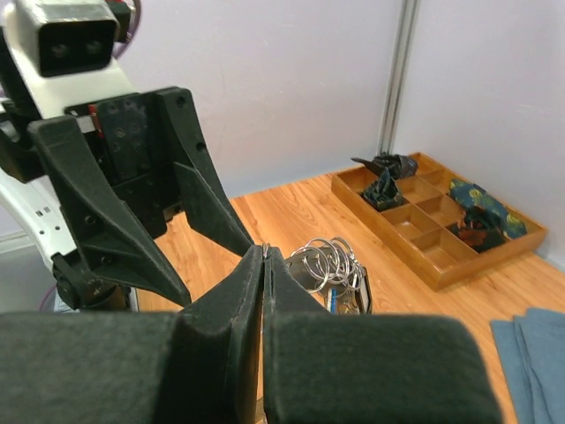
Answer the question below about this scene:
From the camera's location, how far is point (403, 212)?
705mm

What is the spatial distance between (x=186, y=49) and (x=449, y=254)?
2.099ft

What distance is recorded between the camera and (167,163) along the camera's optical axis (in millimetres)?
240

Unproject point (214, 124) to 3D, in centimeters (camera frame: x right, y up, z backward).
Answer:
(-14.8, 19.1, -77.4)

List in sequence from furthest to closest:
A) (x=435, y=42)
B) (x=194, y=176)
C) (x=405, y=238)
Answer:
(x=435, y=42), (x=405, y=238), (x=194, y=176)

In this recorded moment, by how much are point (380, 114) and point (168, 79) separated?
1.859 ft

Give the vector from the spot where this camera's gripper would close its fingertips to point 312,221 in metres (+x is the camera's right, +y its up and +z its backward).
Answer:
(0.078, -0.005, -0.593)

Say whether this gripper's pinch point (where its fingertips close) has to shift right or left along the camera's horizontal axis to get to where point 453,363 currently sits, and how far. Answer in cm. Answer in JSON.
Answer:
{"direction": "right", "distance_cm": 2.2}

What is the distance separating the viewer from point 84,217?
20.2 centimetres

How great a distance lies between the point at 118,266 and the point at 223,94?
601 millimetres

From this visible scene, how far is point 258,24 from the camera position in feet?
2.288

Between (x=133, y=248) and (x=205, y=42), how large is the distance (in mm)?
603

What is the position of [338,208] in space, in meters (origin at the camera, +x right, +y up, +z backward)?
(0.132, 0.002, -0.776)

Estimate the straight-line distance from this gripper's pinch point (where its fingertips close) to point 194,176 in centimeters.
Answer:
9.8

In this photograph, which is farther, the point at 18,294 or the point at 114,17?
the point at 18,294

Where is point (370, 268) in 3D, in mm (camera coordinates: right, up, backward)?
(165, -108, -628)

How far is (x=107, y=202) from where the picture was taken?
7.27 inches

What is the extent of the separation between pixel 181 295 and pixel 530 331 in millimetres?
531

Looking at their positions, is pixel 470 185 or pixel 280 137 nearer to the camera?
pixel 470 185

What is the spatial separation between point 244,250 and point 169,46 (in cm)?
58.5

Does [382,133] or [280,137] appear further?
[382,133]

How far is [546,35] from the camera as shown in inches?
22.41

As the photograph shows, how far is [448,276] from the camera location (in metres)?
0.566

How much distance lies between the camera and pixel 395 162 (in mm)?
778

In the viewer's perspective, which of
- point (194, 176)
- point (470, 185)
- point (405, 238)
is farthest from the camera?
point (470, 185)

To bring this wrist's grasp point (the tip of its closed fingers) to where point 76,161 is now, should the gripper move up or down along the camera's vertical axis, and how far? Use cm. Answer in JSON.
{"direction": "up", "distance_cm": 4.5}

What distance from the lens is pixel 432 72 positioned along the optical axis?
0.799 metres
